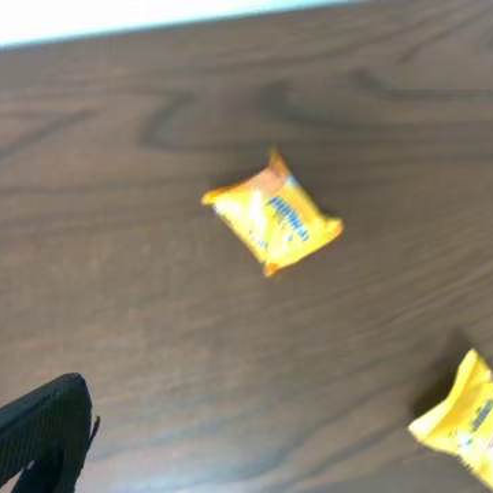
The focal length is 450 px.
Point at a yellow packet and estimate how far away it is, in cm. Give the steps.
Location: (274, 225)
Opposite edges: (244, 181), (309, 254)
Size in pixels = sqrt((309 - 244)^2 + (254 - 181)^2) = 98 px
Actual size: about 6.5 cm
Depth = focal length * actual size / size in pixels = 450 * 6.5 / 98 = 29.8 cm
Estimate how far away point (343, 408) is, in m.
0.294
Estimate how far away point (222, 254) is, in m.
0.311
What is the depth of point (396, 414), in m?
0.295
